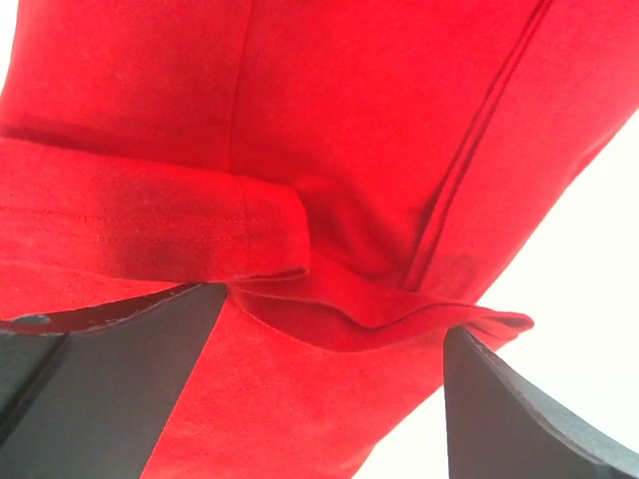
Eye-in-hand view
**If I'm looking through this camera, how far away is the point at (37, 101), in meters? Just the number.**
0.129

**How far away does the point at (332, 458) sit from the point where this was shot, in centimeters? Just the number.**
21.2

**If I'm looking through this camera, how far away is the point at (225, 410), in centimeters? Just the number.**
19.3

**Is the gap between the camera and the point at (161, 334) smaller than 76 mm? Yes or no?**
no

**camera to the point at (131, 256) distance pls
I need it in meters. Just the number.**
0.143

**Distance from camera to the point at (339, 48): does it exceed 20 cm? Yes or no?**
no

